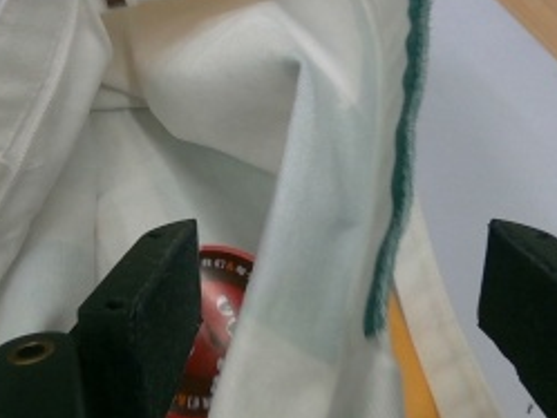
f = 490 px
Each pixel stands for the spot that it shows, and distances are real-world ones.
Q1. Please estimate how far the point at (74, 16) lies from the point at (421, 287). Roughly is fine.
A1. About 0.21 meters.

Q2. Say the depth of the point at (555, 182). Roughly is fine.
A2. About 0.30 meters.

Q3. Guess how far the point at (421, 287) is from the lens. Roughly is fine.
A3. About 0.25 meters.

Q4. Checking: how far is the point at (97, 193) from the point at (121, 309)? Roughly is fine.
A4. About 0.21 meters.

